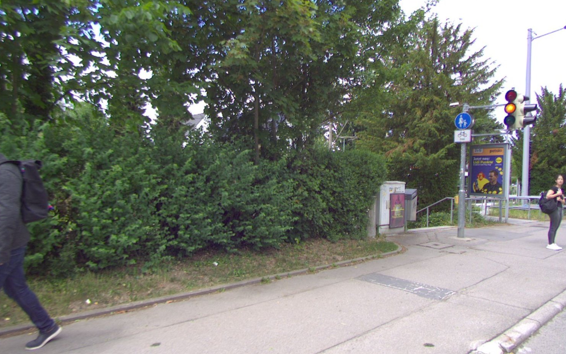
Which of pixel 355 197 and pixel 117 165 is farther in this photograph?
pixel 355 197

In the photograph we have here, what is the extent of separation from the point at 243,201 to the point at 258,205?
1.60 ft

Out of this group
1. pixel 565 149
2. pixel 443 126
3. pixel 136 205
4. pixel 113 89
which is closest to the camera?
pixel 136 205

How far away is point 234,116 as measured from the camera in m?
7.28

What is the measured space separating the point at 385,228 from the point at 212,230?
17.7 ft

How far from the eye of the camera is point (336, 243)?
8.14m

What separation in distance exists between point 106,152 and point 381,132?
1215 cm

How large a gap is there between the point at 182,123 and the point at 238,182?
50.4 inches

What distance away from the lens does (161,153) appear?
5.88m

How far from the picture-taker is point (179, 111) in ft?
19.8

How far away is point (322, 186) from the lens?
8036 millimetres

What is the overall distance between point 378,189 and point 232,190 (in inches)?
176

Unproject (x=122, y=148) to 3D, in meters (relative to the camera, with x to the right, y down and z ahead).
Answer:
(-2.13, -0.36, 4.91)

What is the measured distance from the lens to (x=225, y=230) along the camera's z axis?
6.65 meters

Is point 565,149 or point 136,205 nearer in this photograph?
point 136,205

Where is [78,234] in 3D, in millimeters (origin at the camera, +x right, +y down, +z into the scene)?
(-2508, 675, 4509)

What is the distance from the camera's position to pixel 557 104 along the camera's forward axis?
22.0 meters

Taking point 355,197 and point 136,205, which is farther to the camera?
point 355,197

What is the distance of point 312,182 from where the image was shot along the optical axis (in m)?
7.54

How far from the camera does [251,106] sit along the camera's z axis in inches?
293

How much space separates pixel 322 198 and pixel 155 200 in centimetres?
381

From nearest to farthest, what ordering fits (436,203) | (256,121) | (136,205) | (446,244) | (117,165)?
(117,165) < (136,205) < (256,121) < (446,244) < (436,203)

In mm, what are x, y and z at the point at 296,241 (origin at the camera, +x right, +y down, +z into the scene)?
(256, 1246, 7629)
